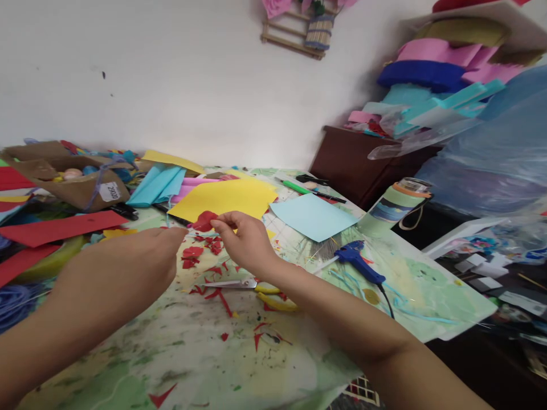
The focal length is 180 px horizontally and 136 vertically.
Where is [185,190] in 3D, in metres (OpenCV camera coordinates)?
(-0.257, -0.056, 0.508)

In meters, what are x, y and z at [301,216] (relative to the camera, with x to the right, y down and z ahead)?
(0.083, 0.045, 0.547)

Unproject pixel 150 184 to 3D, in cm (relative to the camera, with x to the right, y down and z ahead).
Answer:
(-37.5, -8.4, 52.7)

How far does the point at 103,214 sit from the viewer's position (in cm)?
38.8

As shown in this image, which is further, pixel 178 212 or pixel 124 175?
pixel 124 175

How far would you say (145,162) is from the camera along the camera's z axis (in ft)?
2.018

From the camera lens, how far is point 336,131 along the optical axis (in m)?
0.744

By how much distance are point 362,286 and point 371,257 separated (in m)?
0.116

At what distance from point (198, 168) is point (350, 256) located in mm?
670

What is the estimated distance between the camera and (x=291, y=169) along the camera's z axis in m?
0.956

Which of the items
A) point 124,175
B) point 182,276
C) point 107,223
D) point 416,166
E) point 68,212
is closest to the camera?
point 182,276

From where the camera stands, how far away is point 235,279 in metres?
0.324

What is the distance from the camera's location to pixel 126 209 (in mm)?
445

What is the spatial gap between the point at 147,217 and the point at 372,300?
0.549m

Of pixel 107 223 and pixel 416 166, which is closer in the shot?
pixel 107 223

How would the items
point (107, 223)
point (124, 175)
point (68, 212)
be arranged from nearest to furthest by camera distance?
point (107, 223), point (68, 212), point (124, 175)

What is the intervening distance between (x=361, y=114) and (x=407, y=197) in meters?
0.532

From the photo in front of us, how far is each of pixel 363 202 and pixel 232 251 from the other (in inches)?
25.05

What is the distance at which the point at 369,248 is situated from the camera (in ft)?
1.549

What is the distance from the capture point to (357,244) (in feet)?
1.451

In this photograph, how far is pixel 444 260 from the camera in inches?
32.46

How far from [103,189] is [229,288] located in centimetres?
41.4
